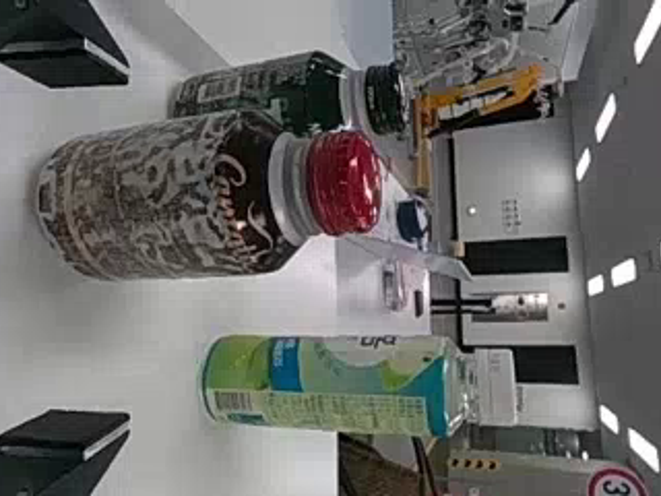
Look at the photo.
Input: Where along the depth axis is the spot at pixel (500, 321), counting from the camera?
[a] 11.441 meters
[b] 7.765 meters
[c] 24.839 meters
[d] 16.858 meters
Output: [b]
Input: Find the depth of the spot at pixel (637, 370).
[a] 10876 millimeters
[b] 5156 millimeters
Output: [b]
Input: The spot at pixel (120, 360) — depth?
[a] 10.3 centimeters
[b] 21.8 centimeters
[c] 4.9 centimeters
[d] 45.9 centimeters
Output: [b]
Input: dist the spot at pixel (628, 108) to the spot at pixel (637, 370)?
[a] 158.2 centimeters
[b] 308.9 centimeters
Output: [b]
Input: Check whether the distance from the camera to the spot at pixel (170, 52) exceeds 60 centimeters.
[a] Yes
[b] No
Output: [b]
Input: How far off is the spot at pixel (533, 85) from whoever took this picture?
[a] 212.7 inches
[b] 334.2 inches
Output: [a]
